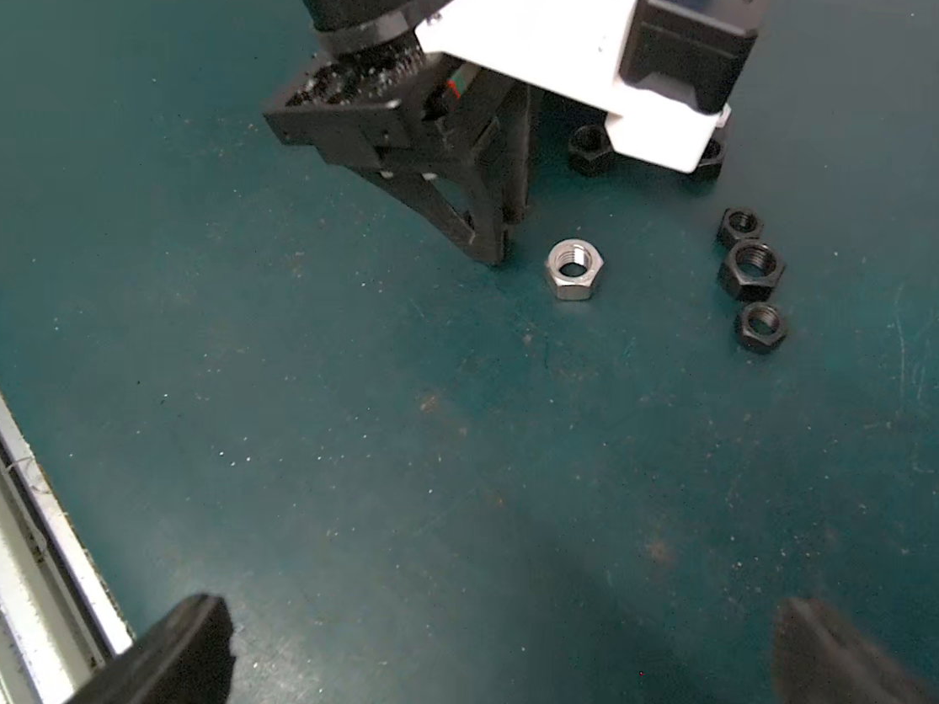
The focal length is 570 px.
Query: Does the black nut at column 752, row 265 come before or after the image centre in a left-to-right scan?
Result: After.
Query: So that the arms' paths don't cross, which object should the right-hand arm in the image handle, the silver nut at column 572, row 258 or the black nut at column 752, row 265?
Result: The black nut.
